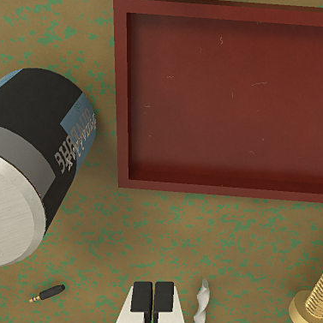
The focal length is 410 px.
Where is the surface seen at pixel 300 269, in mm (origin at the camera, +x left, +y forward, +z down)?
(-117, 344, 91)

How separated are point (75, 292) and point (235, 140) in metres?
0.209

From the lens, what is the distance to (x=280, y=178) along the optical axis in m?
0.297

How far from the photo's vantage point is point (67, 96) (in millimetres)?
258

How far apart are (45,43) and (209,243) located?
196mm

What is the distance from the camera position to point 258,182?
0.295 m

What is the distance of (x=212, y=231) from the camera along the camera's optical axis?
1.090 ft

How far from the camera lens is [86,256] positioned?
0.359 metres

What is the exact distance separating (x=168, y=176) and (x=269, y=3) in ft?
0.438

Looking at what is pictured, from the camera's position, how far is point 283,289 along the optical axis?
0.358m

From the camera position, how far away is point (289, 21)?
22.8 cm

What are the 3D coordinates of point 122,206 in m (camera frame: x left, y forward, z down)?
(0.030, 0.328, 0.036)

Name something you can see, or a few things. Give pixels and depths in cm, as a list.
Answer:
- plug (49,293): 37.7 cm
- can (1,168): 18.6 cm
- tray (273,97): 26.6 cm

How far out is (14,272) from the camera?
377mm
